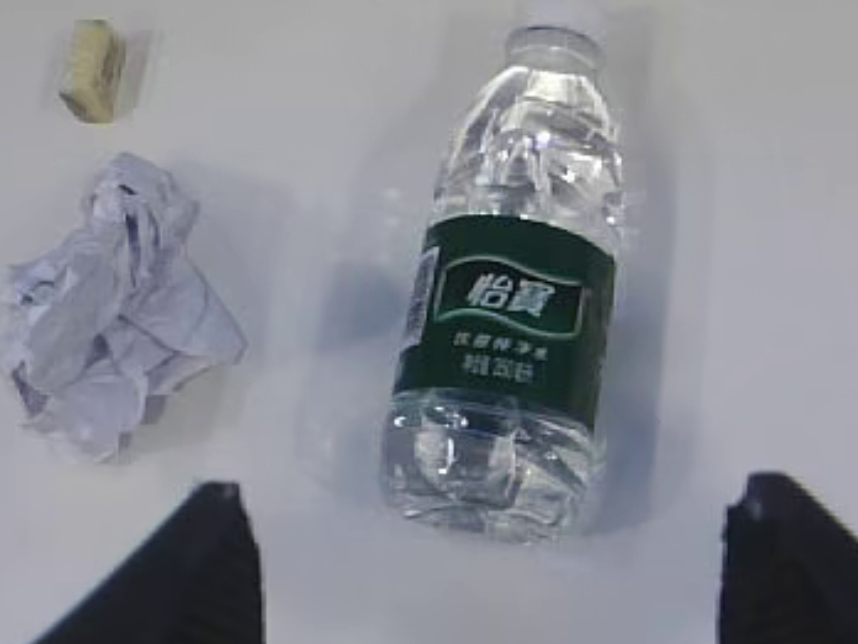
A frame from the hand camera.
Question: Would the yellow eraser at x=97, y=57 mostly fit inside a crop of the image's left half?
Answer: yes

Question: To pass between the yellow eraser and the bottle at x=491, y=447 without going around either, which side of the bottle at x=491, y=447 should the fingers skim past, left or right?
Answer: left

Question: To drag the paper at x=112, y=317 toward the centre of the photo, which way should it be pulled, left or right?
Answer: right

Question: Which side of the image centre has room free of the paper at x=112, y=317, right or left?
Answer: right

